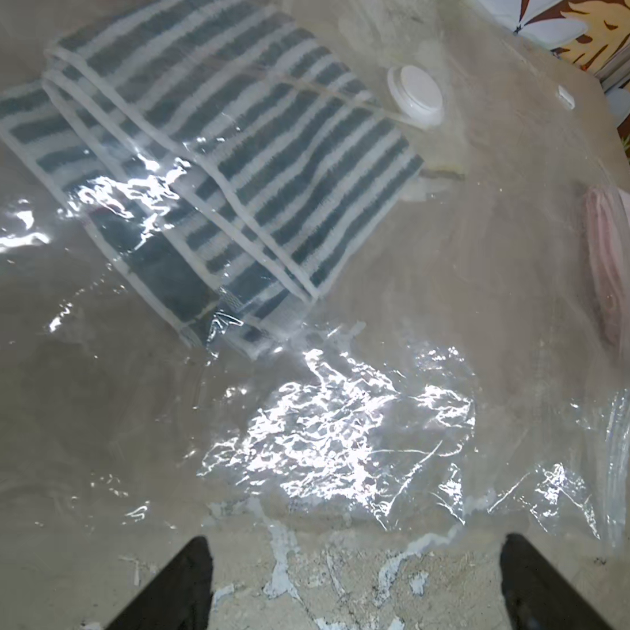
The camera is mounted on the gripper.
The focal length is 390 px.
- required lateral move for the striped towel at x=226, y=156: Left.
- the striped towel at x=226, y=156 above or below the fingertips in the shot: Above.
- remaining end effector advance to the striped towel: 7.3 inches.
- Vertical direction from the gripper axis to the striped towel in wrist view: Up.
